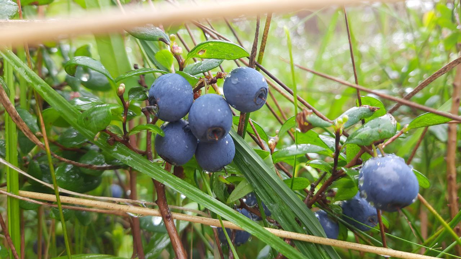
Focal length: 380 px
How wide is the blueberry seen at (388, 183) where the fingers would close on it? Give it in cm. Digits only.
1.0
Give me the longest visible dimension of the green leaf seen at (217, 50). Give it in cm. Digits only.
1.2
